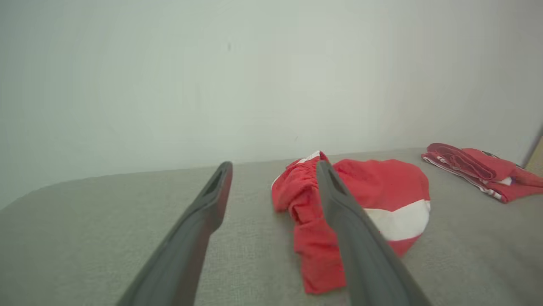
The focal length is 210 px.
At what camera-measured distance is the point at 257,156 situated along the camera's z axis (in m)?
0.640

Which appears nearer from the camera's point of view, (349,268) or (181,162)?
(349,268)

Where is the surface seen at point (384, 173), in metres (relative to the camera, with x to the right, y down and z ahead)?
(0.168, 0.017, 0.302)

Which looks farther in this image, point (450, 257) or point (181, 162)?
point (181, 162)

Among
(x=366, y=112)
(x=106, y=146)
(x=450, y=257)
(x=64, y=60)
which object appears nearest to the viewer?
(x=450, y=257)

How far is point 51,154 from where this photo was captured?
1.618ft

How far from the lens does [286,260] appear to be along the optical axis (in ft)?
0.759

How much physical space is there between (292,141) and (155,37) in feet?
1.462

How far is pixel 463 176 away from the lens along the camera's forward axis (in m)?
0.404

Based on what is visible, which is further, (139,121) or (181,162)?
(181,162)

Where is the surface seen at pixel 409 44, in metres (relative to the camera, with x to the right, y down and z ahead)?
(0.417, -0.358, 0.602)

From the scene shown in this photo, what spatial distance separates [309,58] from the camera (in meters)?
0.559

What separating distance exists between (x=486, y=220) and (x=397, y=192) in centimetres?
16.6

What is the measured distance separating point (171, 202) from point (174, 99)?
0.318m

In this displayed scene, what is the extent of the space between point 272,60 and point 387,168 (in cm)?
40.5

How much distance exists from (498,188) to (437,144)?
0.514ft

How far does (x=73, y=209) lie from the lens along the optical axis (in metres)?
0.302

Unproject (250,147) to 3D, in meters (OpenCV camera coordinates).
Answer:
(-0.066, -0.045, 0.625)

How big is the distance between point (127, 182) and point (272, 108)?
39.8cm

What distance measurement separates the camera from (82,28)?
0.421m

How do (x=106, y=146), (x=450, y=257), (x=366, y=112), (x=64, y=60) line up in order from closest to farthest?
(x=450, y=257) < (x=64, y=60) < (x=106, y=146) < (x=366, y=112)

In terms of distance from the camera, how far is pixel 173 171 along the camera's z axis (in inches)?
16.21

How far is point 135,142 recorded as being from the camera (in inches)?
21.18
